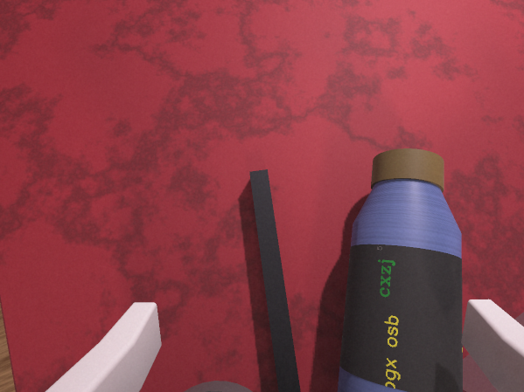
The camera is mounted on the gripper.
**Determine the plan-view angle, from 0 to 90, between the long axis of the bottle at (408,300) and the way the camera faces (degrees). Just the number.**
14

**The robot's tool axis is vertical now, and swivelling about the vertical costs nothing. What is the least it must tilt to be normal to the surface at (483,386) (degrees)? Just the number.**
90

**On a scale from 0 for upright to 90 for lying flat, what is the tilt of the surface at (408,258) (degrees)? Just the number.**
75

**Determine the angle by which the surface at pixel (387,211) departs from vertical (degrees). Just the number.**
45

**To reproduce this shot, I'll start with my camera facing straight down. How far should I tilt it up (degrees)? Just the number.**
15

